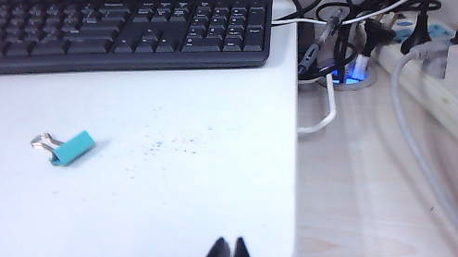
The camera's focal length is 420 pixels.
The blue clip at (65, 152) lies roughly 8.8 in from the fingertips.
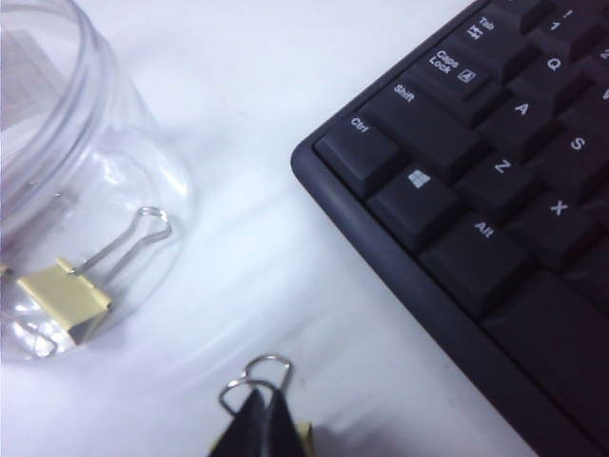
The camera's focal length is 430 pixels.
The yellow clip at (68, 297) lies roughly 3.4 in from the fingertips.
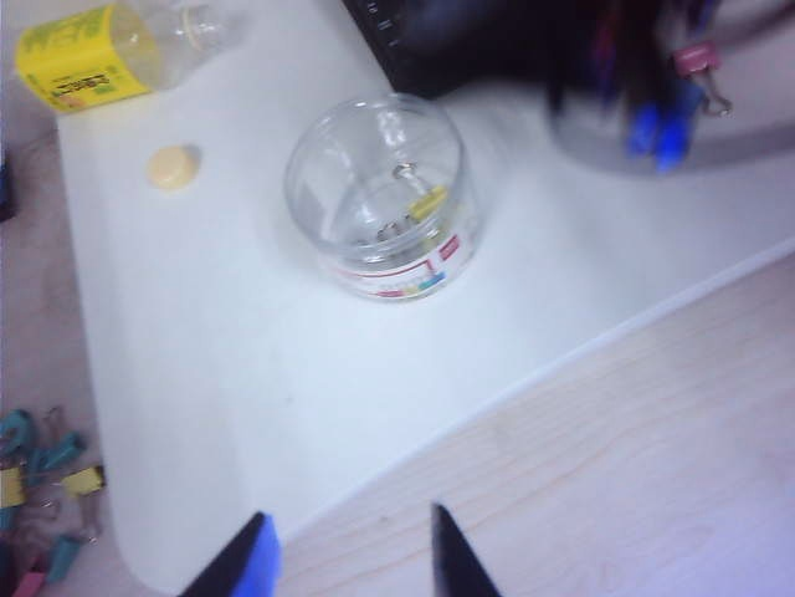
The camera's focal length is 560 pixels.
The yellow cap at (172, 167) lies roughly 15.0 in from the fingertips.
